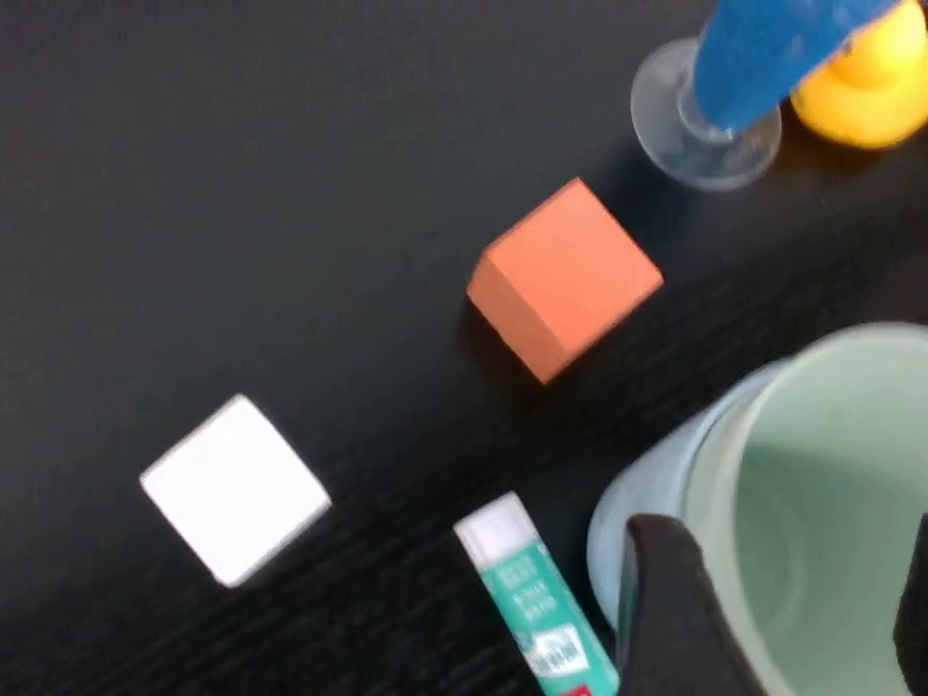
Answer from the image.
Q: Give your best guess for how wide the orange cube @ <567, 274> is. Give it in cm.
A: The width across the orange cube @ <567, 274> works out to 5.3 centimetres.
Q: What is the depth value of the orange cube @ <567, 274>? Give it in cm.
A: The camera is separated from the orange cube @ <567, 274> by 26.3 centimetres.
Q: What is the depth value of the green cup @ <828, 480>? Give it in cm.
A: The green cup @ <828, 480> sits 23.2 centimetres from the camera.
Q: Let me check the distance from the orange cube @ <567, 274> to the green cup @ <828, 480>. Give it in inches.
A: The orange cube @ <567, 274> and the green cup @ <828, 480> are 3.6 inches apart.
